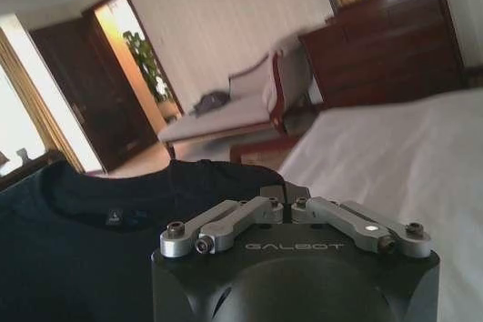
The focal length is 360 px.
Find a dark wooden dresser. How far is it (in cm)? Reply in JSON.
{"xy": [387, 49], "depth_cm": 272.0}
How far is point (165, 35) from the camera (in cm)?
422.0
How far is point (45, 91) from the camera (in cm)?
446.8
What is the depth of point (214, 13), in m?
3.793
